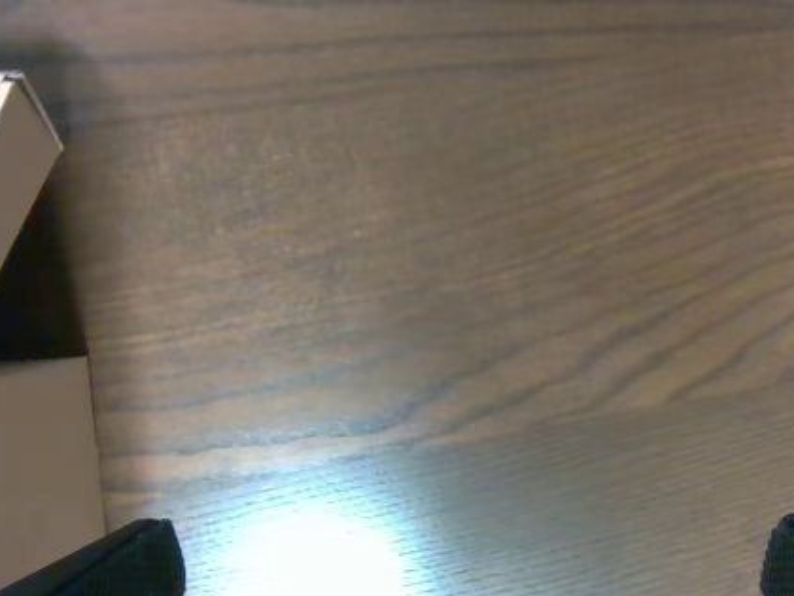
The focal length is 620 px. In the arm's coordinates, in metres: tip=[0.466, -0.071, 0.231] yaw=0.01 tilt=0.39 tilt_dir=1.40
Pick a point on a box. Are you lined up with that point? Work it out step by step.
Box: pixel (27, 464)
Spot straight below the gripper: (439, 381)
Gap right in the picture ≈ -0.186 m
Gap up in the picture ≈ -0.031 m
Picture right, in the arm's axes = (cos(yaw), sin(yaw)) = (cos(0.01), sin(0.01)) = (1.000, 0.010)
Picture up, in the arm's axes = (-sin(yaw), cos(yaw)) = (-0.010, 1.000)
Move = gap right × picture right + gap up × picture up = -0.186 × (1.000, 0.010) + (-0.031) × (-0.010, 1.000) = (-0.186, -0.033) m
Goal = tip + move = (0.466, -0.071) + (-0.186, -0.033) = (0.280, -0.104) m
Distance to move = √((-0.186)² + (-0.033)²) = 0.189 m
Lined up (within 0.02 m)? 0.189 ≥ 0.02, so no
